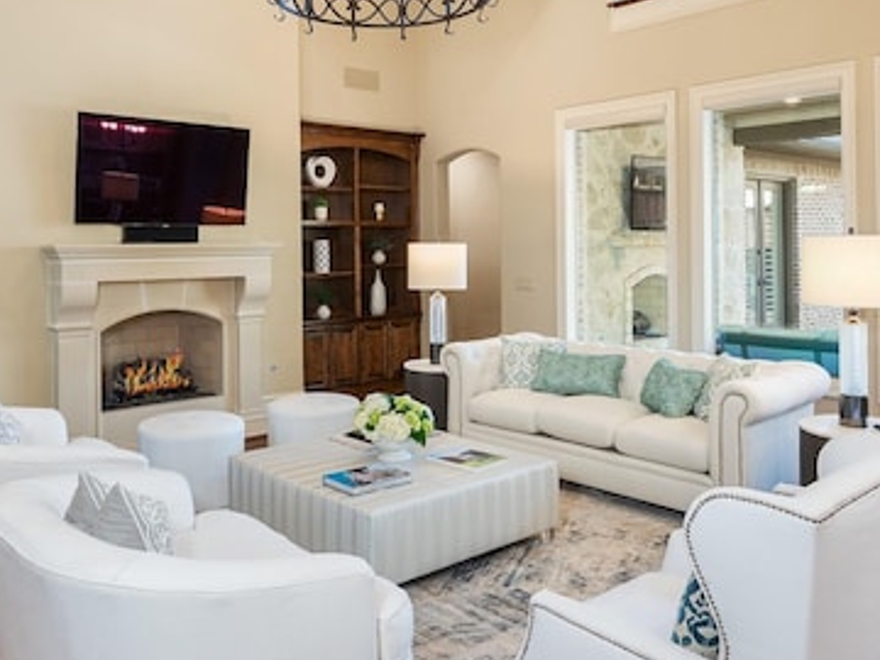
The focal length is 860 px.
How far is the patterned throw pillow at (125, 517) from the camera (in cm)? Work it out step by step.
Opposite edges: (71, 498), (173, 533)
Actual span ≈ 27.3 cm
Apparent span = √((173 − 71)² + (533 − 498)²) = 108 px
Depth = focal length × actual span ÷ apparent span = 860 × 27.3 ÷ 108 = 217.4 cm
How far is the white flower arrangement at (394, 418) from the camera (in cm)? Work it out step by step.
Opposite edges: (353, 418), (435, 424)
Actual span ≈ 37.1 cm
Apparent span = √((435 − 353)² + (424 − 418)²) = 82 px
Depth = focal length × actual span ÷ apparent span = 860 × 37.1 ÷ 82 = 389.1 cm
